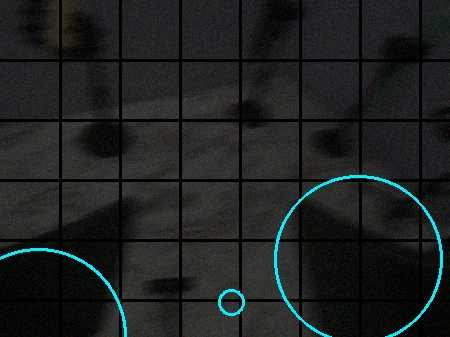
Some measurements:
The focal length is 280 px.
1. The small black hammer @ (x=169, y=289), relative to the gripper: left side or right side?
Aligning the TCP with the small black hammer @ (x=169, y=289) requires a shift to the left.
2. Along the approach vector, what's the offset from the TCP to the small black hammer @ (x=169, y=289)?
To be level with the small black hammer @ (x=169, y=289), the gripper must still advance 61 millimetres.
